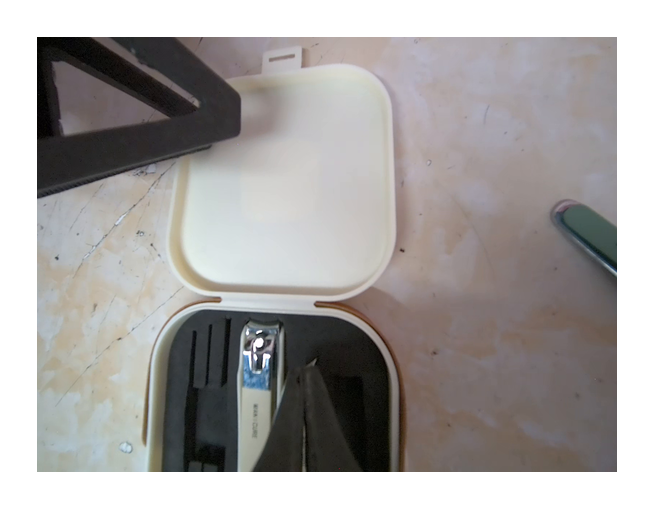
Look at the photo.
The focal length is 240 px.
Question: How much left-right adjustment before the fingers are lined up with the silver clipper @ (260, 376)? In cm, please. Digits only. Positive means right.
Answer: -1.7

